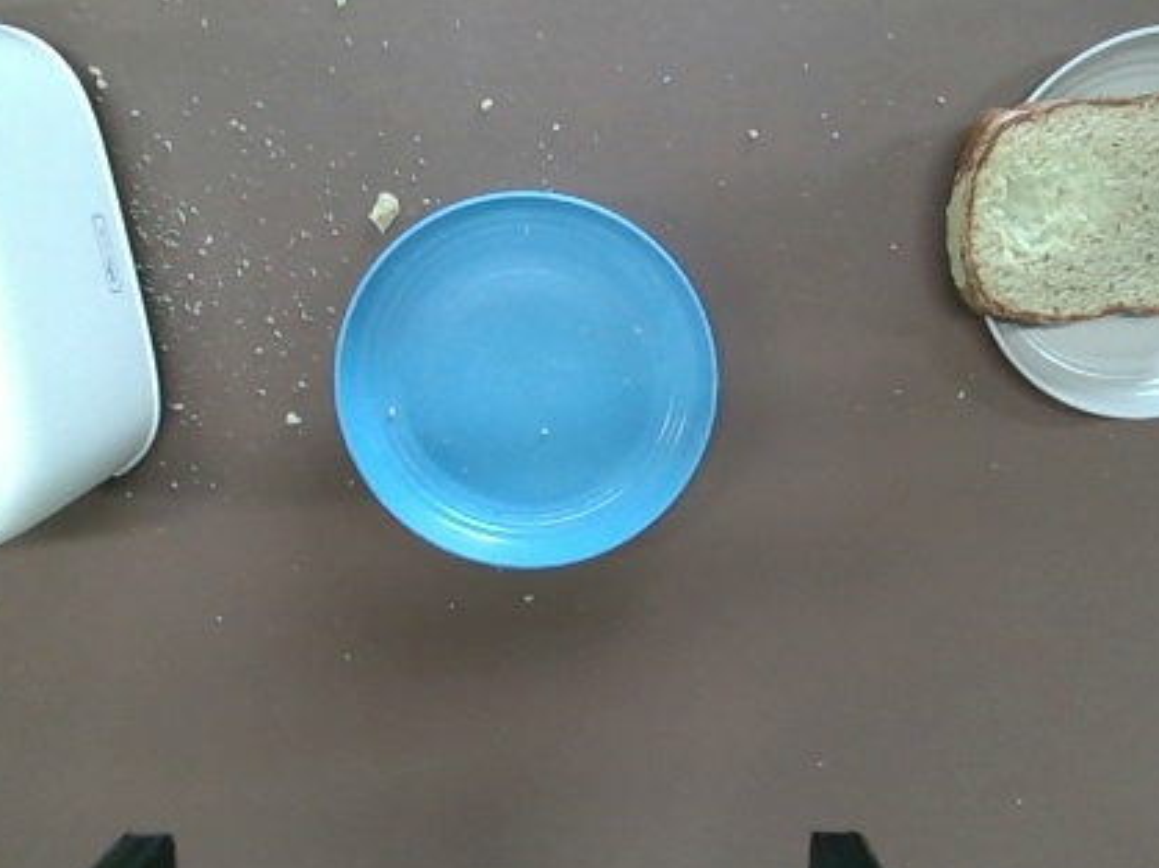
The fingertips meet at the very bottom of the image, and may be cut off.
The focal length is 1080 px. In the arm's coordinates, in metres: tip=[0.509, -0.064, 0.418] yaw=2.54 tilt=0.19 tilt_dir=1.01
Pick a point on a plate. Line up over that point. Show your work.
Plate: at (529, 349)
Going straight down, the gripper lands at: (537, 352)
Error right in the picture ≈ -0.004 m
Error up in the picture ≈ 0.002 m
Picture right, in the arm's axes = (cos(yaw), sin(yaw)) = (cos(2.54), sin(2.54)) = (-0.824, 0.566)
Picture up, in the arm's axes = (-sin(yaw), cos(yaw)) = (-0.566, -0.824)
Move = error right × picture right + error up × picture up = -0.004 × (-0.824, 0.566) + 0.002 × (-0.566, -0.824) = (0.002, -0.004) m
Goal = tip + move = (0.509, -0.064) + (0.002, -0.004) = (0.511, -0.068) m
Distance to move = √(0.002² + (-0.004)²) = 0.004 m
Already lined up (within 0.02 m)? 0.004 < 0.02, so yes
